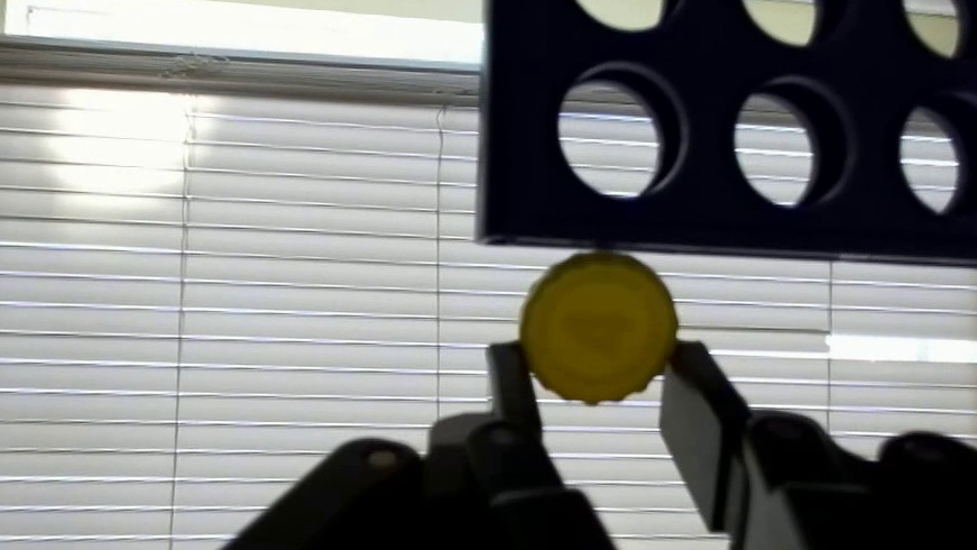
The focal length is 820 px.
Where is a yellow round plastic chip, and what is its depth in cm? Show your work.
Location: (600, 318)
Edges: (568, 259), (628, 395)
Apparent size = sqrt((628 - 568)^2 + (395 - 259)^2) = 149 px
True size: about 2.9 cm
Distance from the camera = focal length * true size / apparent size = 820 * 2.9 / 149 = 16.0 cm
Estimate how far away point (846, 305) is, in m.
0.673
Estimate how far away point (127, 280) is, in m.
0.605
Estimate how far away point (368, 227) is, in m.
0.630
